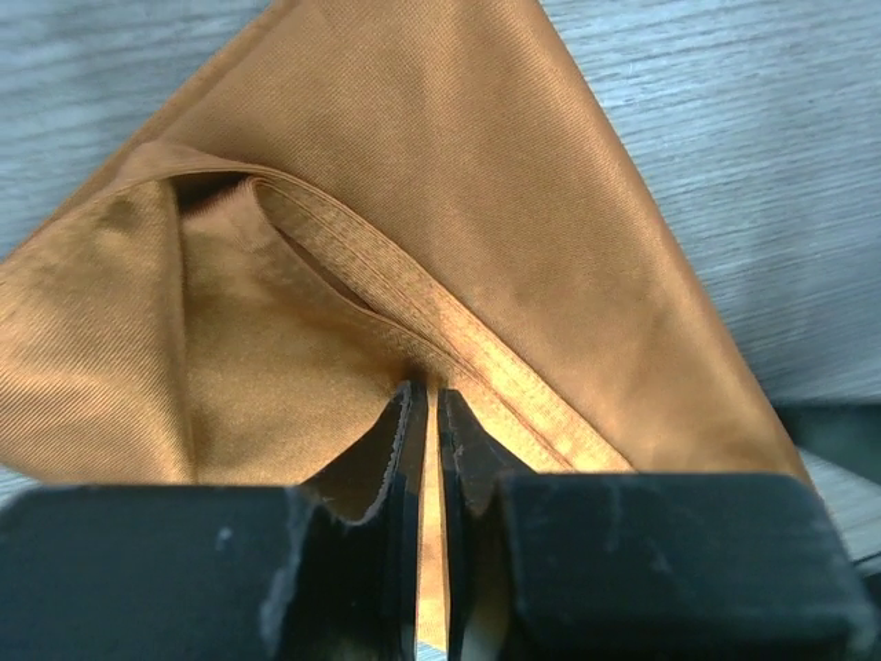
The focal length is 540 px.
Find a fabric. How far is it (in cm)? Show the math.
Position in the image: (393, 189)
Edges: (23, 244), (672, 239)
Size in pixels = sqrt((672 - 23)**2 + (244 - 239)**2) = 649 px
True size ~ 15.6 cm
Distance from the camera = focal length * true size / size in pixels = 540 * 15.6 / 649 = 13.0 cm
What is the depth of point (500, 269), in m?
0.143
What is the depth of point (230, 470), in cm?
14.7
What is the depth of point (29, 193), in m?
0.109
